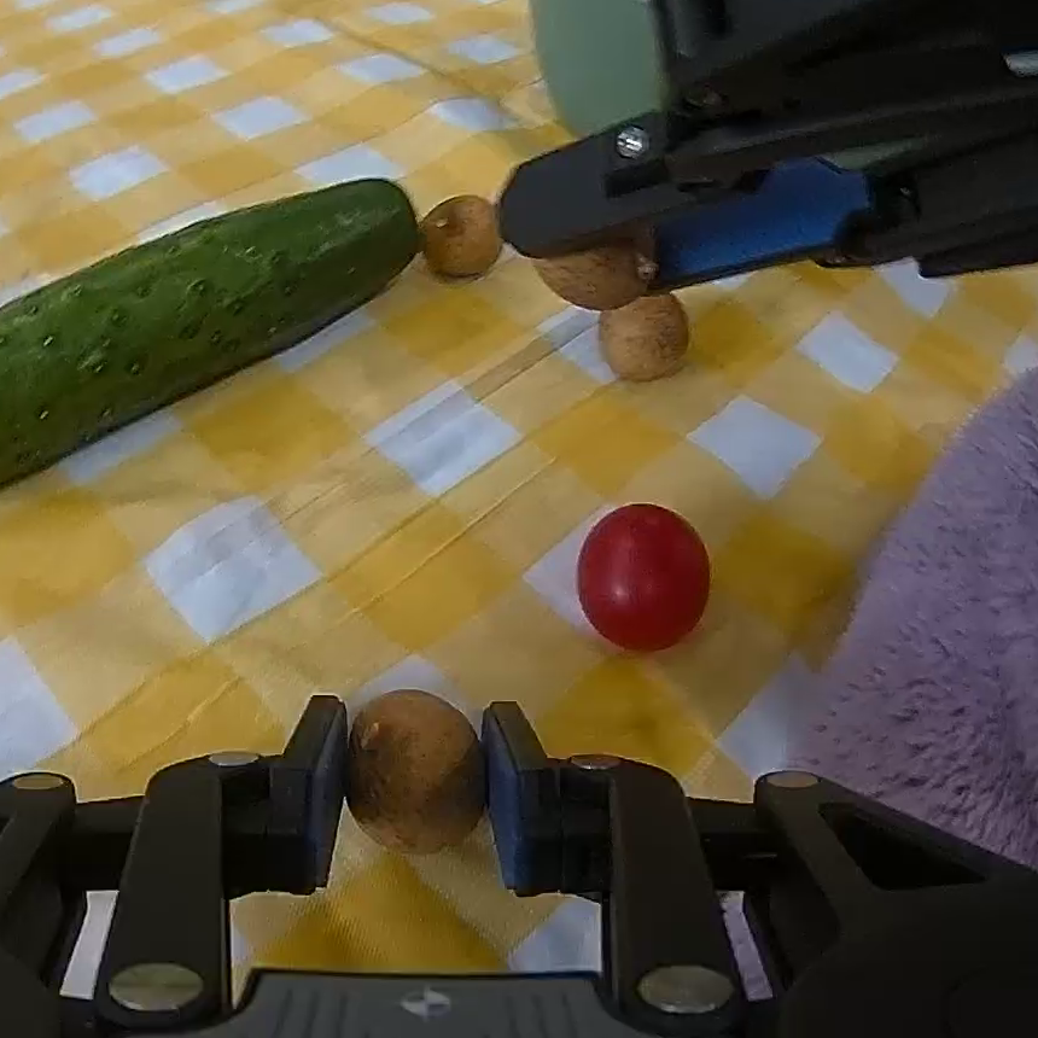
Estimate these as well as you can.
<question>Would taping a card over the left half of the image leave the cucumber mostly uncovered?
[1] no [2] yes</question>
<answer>1</answer>
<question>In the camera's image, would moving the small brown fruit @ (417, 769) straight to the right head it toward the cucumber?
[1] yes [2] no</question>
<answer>2</answer>
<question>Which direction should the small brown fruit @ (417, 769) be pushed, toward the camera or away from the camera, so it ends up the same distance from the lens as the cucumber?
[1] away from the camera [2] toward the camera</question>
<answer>1</answer>
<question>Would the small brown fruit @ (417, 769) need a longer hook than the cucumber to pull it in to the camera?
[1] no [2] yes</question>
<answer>1</answer>
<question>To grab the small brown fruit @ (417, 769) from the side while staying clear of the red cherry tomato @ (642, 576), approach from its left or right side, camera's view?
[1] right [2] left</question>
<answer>2</answer>
